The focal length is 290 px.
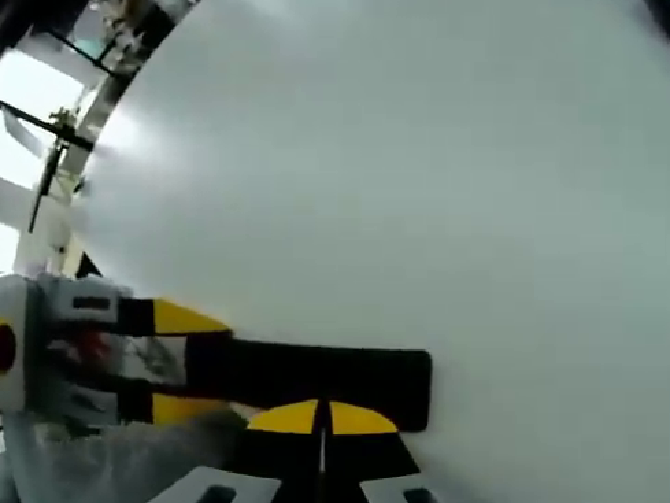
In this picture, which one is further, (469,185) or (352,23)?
(352,23)

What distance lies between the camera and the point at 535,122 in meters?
0.13

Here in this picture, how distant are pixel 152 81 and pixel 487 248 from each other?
67.0cm

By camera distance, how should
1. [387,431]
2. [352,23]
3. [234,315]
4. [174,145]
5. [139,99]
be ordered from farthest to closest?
[139,99] → [174,145] → [352,23] → [234,315] → [387,431]

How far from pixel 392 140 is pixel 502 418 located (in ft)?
0.53

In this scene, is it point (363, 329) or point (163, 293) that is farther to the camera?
point (163, 293)

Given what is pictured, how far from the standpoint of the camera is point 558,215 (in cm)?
11.3

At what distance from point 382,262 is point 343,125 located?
100 mm

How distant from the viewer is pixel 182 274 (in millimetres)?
215

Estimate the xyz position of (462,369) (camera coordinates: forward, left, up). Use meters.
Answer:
(0.117, -0.060, -0.054)

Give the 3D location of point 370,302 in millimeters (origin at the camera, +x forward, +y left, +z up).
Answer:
(145, -18, -26)

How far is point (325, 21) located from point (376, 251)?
26.2cm

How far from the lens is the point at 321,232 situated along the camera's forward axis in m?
0.17

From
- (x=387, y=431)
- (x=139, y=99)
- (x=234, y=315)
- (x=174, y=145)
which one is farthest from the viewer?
(x=139, y=99)

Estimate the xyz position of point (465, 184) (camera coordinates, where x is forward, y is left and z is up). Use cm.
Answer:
(13.9, -6.9, 3.6)

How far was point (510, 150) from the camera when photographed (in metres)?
0.13

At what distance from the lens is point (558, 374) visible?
0.10 metres

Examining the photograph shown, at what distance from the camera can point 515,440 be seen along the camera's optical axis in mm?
95

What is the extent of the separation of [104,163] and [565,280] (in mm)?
700

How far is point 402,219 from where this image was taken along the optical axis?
0.15m

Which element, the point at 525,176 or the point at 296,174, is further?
the point at 296,174

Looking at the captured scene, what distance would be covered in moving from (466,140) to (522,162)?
3.5 centimetres

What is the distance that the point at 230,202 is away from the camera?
0.692 ft
